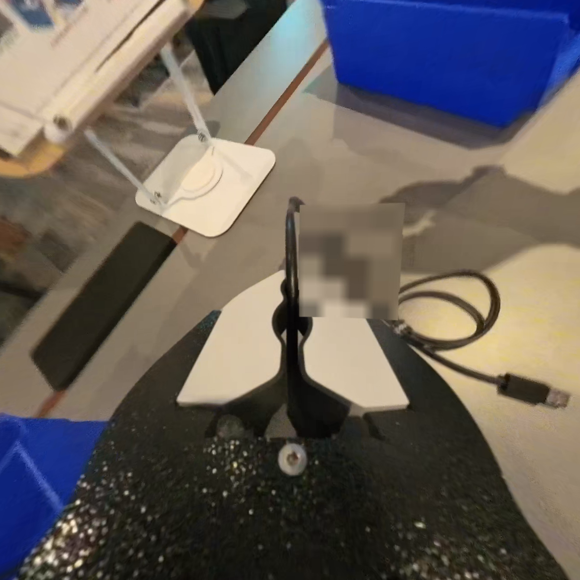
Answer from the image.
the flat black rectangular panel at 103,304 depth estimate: 0.36 m
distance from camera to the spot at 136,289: 0.35 m
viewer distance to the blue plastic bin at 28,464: 0.17 m
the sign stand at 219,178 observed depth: 0.38 m
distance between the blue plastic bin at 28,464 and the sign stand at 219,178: 0.37 m
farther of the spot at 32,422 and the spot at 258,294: the spot at 32,422
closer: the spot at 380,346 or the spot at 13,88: the spot at 380,346
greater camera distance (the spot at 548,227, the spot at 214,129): the spot at 214,129
